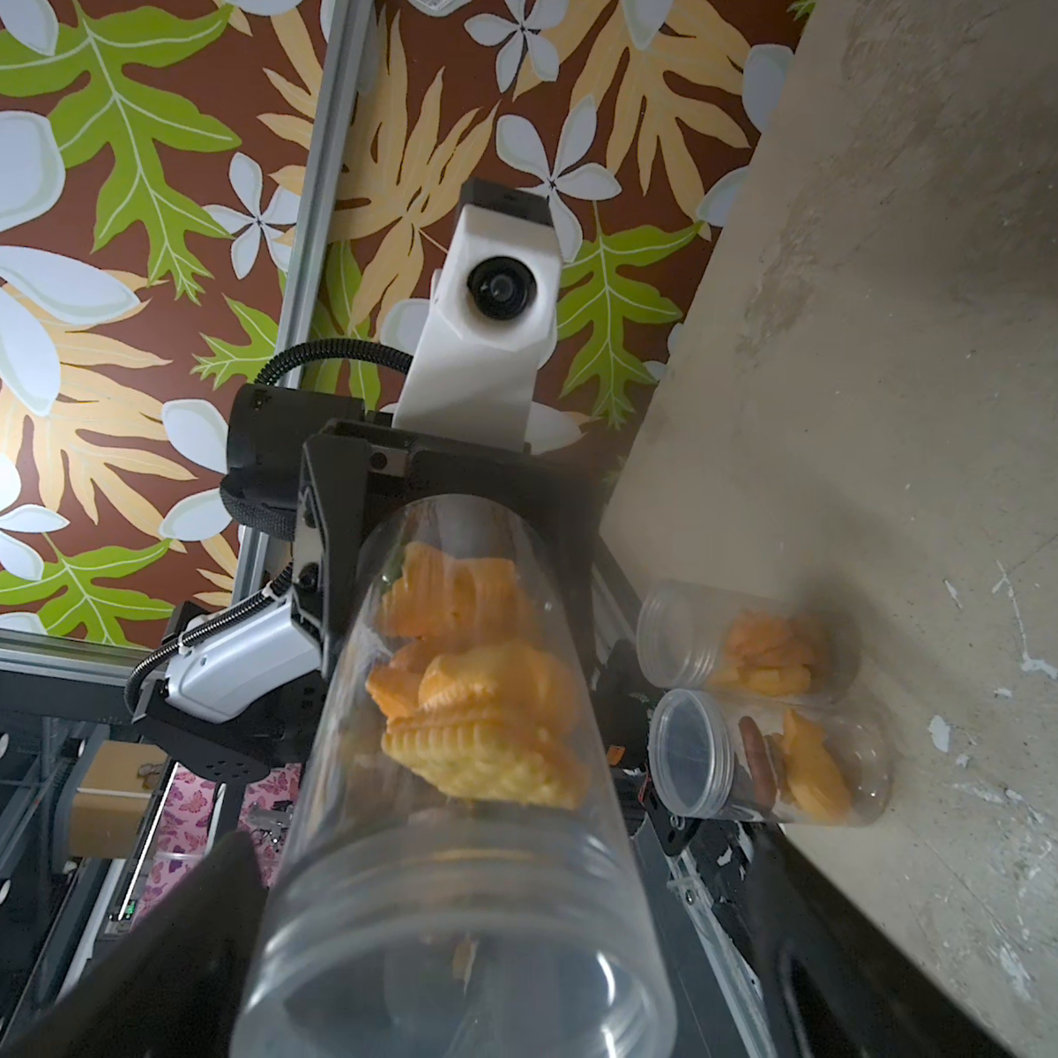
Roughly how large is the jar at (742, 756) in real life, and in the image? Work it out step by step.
True size ~ 14.1 cm
Edge pixels: (648, 750), (890, 767)
Size in pixels = sqrt((890 - 648)**2 + (767 - 750)**2) = 243 px
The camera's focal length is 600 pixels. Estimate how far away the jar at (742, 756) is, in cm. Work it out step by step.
Distance = focal length * true size / size in pixels = 600 * 14.1 / 243 = 34.8 cm
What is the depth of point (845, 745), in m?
0.370
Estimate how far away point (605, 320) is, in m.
0.702
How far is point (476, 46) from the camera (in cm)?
56.6
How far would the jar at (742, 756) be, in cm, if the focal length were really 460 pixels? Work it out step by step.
Distance = focal length * true size / size in pixels = 460 * 14.1 / 243 = 26.7 cm
